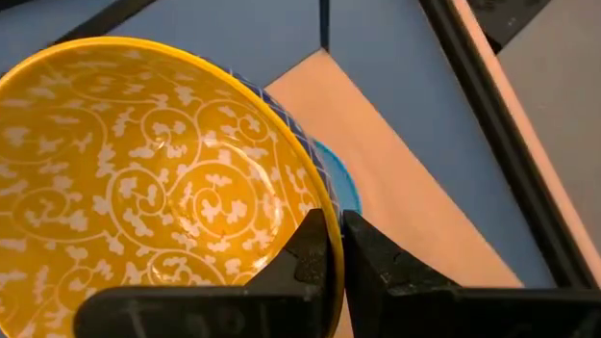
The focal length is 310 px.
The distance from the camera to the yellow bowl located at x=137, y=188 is 0.131 m.
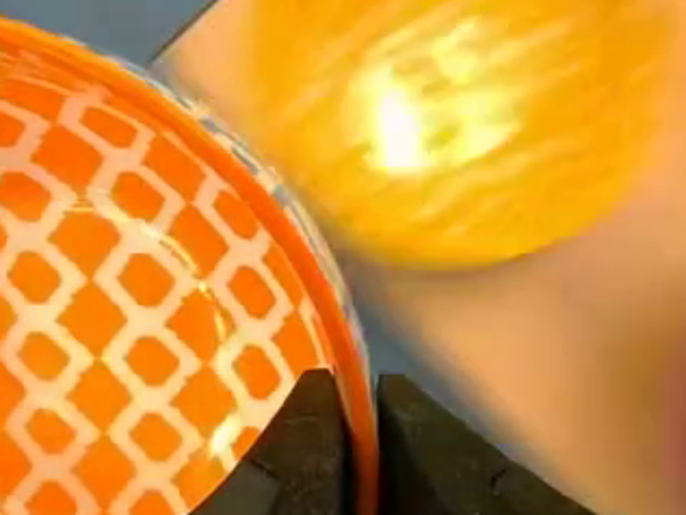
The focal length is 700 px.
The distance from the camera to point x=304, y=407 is 0.089 m.
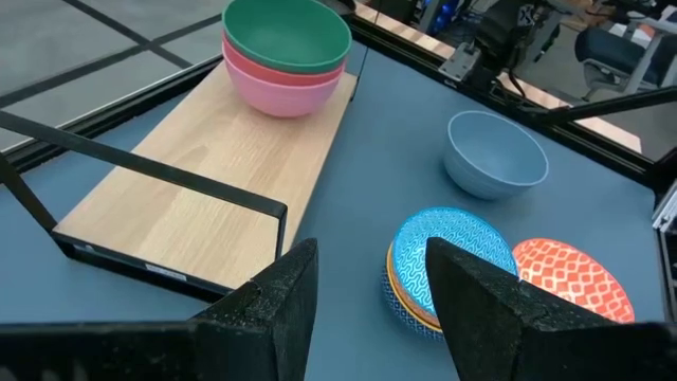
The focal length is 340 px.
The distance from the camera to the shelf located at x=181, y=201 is 0.339 m.
